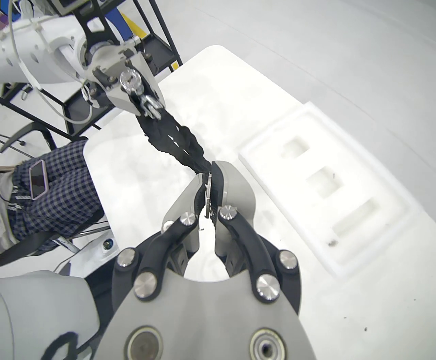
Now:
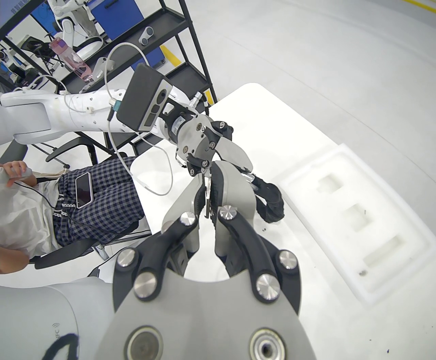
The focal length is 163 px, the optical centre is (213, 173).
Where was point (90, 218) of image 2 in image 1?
[46, 209]
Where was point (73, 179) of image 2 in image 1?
[27, 169]
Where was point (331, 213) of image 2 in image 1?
[297, 179]
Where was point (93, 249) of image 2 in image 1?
[56, 243]
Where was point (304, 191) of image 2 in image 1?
[267, 157]
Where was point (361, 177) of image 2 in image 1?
[330, 137]
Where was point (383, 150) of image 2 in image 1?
[360, 121]
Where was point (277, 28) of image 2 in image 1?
out of view
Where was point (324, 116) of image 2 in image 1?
[301, 89]
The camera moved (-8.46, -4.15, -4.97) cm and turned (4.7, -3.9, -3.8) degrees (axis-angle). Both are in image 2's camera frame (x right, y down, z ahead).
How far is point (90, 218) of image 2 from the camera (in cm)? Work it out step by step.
In image 1: (46, 209)
Lens distortion: too large to triangulate
Depth ≈ 62.4 cm
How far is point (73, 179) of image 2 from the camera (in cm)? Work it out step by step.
In image 1: (27, 169)
Lens distortion: too large to triangulate
Depth ≈ 73.3 cm
